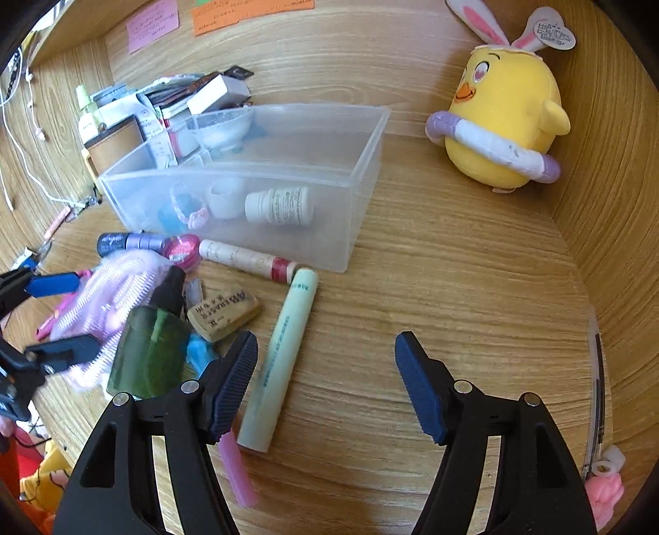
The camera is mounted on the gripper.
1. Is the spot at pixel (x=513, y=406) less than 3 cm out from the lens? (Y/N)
N
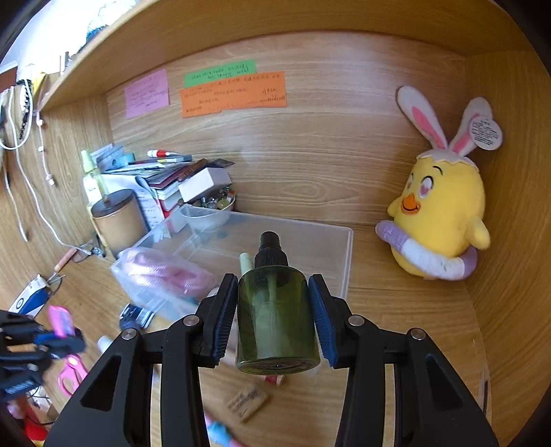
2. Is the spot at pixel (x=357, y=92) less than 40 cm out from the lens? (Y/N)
Y
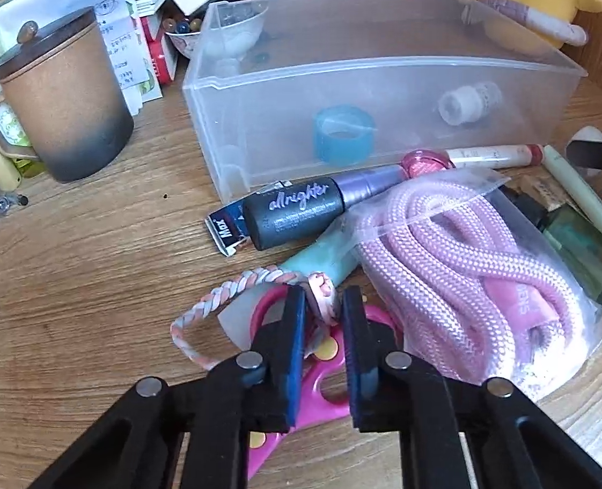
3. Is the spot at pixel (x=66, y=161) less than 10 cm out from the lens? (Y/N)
N
